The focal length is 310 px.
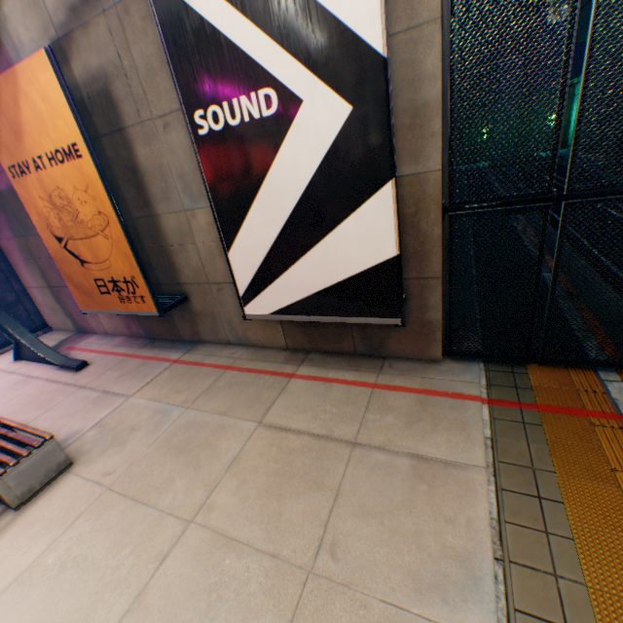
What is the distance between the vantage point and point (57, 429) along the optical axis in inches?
216

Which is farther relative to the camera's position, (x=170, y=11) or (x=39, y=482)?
(x=39, y=482)

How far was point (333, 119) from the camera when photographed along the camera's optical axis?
3457 millimetres

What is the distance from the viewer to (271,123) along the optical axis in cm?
374

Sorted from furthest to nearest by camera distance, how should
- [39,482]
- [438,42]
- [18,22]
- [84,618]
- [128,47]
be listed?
[18,22], [128,47], [39,482], [438,42], [84,618]

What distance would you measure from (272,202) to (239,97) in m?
1.24

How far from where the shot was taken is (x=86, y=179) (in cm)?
537

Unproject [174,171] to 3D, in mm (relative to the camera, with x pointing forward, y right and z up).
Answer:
(5621, -2468, 2521)

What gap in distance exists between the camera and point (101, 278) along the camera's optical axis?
651cm

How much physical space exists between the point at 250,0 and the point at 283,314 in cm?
375

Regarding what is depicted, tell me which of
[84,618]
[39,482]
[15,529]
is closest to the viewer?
[84,618]

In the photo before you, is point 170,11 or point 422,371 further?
point 422,371

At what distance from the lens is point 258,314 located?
5.25 metres

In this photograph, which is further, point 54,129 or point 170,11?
point 54,129

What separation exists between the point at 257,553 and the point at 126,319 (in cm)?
725

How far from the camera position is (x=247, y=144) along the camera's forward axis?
13.0ft

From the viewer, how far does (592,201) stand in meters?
3.66

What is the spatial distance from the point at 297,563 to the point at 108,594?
1868 mm

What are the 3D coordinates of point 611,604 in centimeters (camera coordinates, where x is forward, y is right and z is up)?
(237, 229, -223)

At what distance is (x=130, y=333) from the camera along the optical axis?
28.2 ft

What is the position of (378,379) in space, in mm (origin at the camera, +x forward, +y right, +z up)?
(5164, 1105, -1122)

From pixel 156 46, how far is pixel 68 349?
7713 millimetres

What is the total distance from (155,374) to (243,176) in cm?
462
